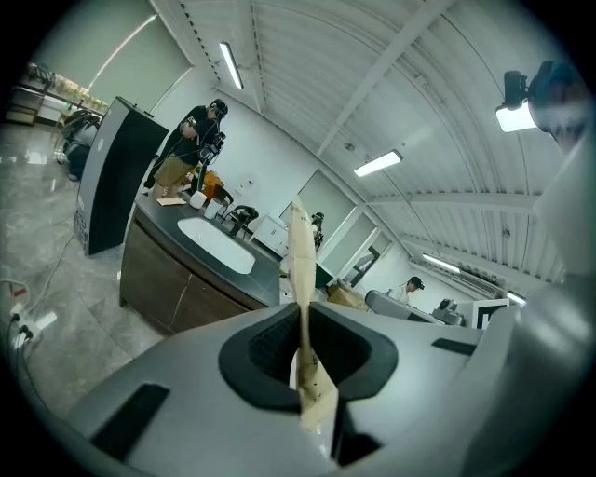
Given the surface at x=331, y=276 and the surface at x=362, y=145, the farther one from the lens is the surface at x=331, y=276.
Measured from the camera, the surface at x=331, y=154 is 3.02 m away.
The distance separating the surface at x=331, y=276 and the surface at x=362, y=145 is roughly 2.95 m.
The camera sees the surface at x=345, y=117 at a depth of 1.59 m.
The straight-line distance between the surface at x=320, y=195 and the surface at x=426, y=253 is 3.31 m.
Of the surface at x=426, y=253 and the surface at x=371, y=250, the one nearer the lens is the surface at x=426, y=253.
The estimated depth of the surface at x=320, y=195 from the camera is 3.63 m.
